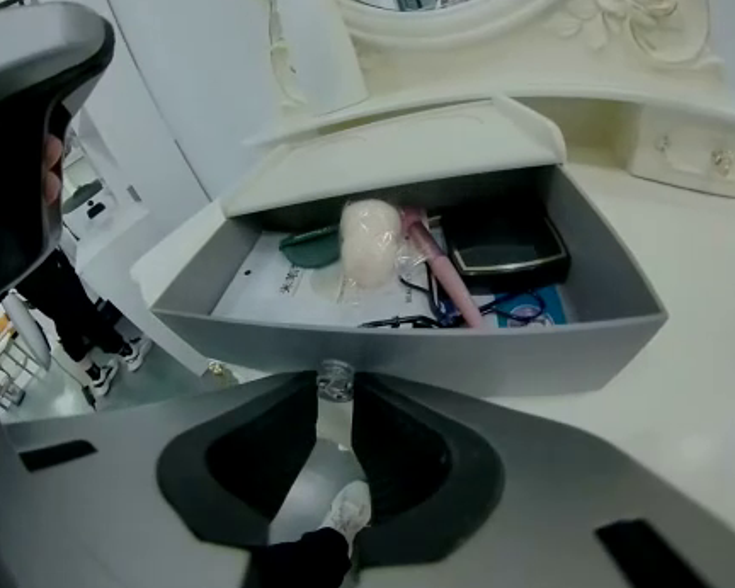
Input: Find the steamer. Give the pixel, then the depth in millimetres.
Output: I can't find the steamer in this picture.
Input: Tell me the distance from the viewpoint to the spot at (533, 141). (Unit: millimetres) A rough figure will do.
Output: About 127 mm.
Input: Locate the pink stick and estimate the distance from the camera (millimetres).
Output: (451, 281), 134 mm
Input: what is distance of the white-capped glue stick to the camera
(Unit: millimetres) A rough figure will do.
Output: I don't see a white-capped glue stick.
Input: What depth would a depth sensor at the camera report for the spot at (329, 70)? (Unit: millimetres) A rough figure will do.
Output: About 253 mm.
